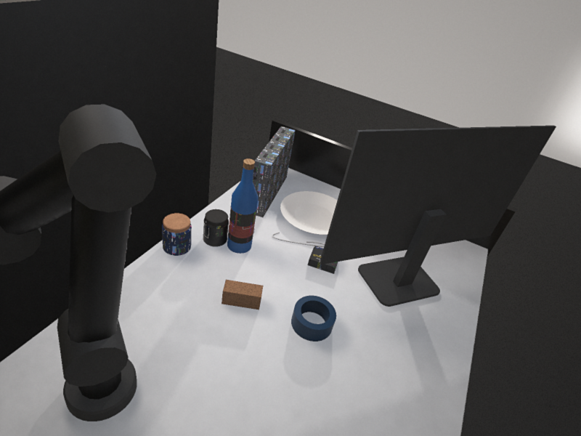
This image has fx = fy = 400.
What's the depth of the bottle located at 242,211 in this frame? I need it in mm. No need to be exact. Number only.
1135
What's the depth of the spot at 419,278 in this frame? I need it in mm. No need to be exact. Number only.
1260
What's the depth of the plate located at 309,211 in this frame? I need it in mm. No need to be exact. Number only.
1461
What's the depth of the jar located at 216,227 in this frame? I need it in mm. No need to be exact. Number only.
1185
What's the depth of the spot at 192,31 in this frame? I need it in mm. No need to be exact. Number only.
1433
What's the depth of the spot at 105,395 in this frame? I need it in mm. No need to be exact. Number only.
791
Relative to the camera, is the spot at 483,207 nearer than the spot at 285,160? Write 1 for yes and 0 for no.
1
